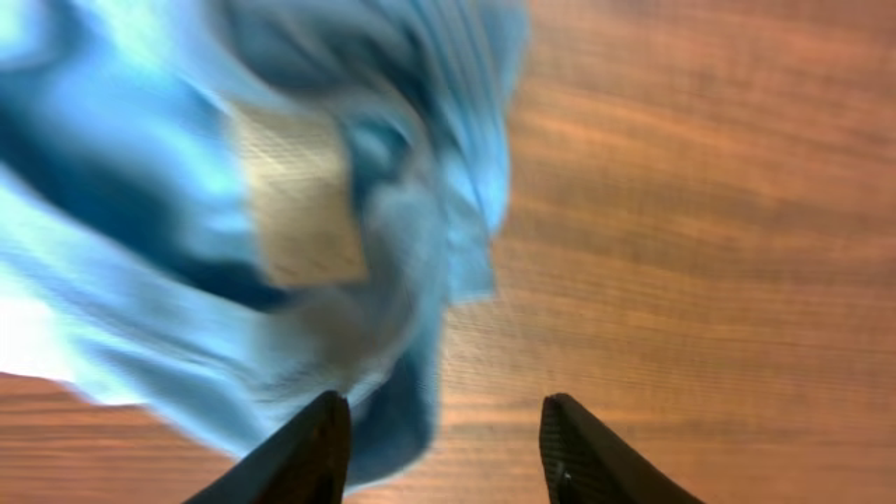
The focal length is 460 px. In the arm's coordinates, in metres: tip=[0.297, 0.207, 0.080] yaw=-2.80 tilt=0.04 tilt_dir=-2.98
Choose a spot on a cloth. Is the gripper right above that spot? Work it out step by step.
Cloth: at (147, 317)
Going straight down, the gripper lands at: (435, 248)
Gap right in the image ≈ -0.111 m
Gap up in the image ≈ -0.024 m
Image right, in the arm's axes = (cos(yaw), sin(yaw)) = (cos(-2.80), sin(-2.80)) = (-0.942, -0.335)
Image up, in the arm's axes = (-sin(yaw), cos(yaw)) = (0.335, -0.942)
Move = gap right × image right + gap up × image up = -0.111 × (-0.942, -0.335) + (-0.024) × (0.335, -0.942) = (0.097, 0.060) m
New position = tip + move = (0.297, 0.207) + (0.097, 0.060) = (0.394, 0.267) m
Length of the move = √(0.097² + 0.060²) = 0.114 m
Lined up (within 0.02 m)? 0.114 ≥ 0.02, so no
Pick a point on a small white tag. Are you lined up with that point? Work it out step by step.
Small white tag: at (294, 161)
Going straight down, the gripper lands at: (435, 248)
Gap right in the image ≈ -0.049 m
Gap up in the image ≈ 0.033 m
Image right, in the arm's axes = (cos(yaw), sin(yaw)) = (cos(-2.80), sin(-2.80)) = (-0.942, -0.335)
Image up, in the arm's axes = (-sin(yaw), cos(yaw)) = (0.335, -0.942)
Move = gap right × image right + gap up × image up = -0.049 × (-0.942, -0.335) + 0.033 × (0.335, -0.942) = (0.057, -0.015) m
New position = tip + move = (0.297, 0.207) + (0.057, -0.015) = (0.354, 0.192) m
Length of the move = √(0.057² + (-0.015)²) = 0.059 m
Lined up (within 0.02 m)? 0.059 ≥ 0.02, so no
